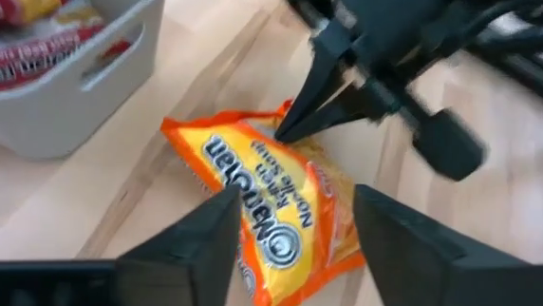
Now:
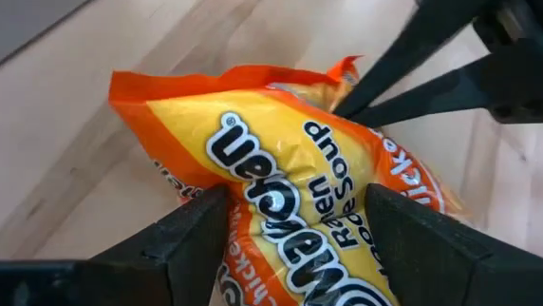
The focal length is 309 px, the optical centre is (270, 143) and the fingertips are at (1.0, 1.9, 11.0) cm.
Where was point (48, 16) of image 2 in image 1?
[123, 96]
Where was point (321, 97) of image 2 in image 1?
[272, 124]
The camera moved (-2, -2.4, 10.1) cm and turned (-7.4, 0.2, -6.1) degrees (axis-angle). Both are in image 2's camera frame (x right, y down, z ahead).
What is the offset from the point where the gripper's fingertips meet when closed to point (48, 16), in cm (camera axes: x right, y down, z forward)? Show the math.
Same point in image 1: (123, 96)
Lens distortion: small
With the camera's turn undone = (123, 96) rotated by (7.4, -0.2, 6.1) degrees = (125, 38)
Parallax in x = 125 - 48 = 77 px
Pixels from centre = 125 - 270 = -145 px
Depth = (focal length * move right - pixels from centre * move ahead) / parallax = (309 * (-2) - (-145) * 10.1) / 77 = (-618 - (-1464.5)) / 77 = 846.5 / 77 = 11.0 cm
Right of the camera = (x - centre x) * depth / focal length = (48 - 270) * 11.0 / 309 = -7.9 cm
Down from the camera = (y - centre y) * depth / focal length = (16 - 143) * 11.0 / 309 = -4.5 cm
From the fingertips = (right, down, depth) - fingertips = (-7.9, -4.5, 11.0) - (1.0, 1.9, 11.0) = (-8.9, -6.4, 0.0) cm
Between the fingers? no
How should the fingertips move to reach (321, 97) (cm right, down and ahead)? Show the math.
Same point in image 1: (272, 124)
Lens distortion: small
With the camera's turn undone = (272, 124) rotated by (7.4, -0.2, 6.1) degrees = (275, 84)
Parallax in x = 275 - 321 = -46 px
Pixels from centre = 275 - 270 = 5 px
Depth = (focal length * move right - pixels from centre * move ahead) / parallax = (309 * (-2) - 5 * 10.1) / (-46) = (-618 - 50.5) / (-46) = -668.5 / (-46) = 14.5 cm
Right of the camera = (x - centre x) * depth / focal length = (321 - 270) * 14.5 / 309 = 2.4 cm
Down from the camera = (y - centre y) * depth / focal length = (97 - 143) * 14.5 / 309 = -2.2 cm
From the fingertips = (right, down, depth) - fingertips = (2.4, -2.2, 14.5) - (1.0, 1.9, 11.0) = (1.4, -4.1, 3.5) cm
Between the fingers? no
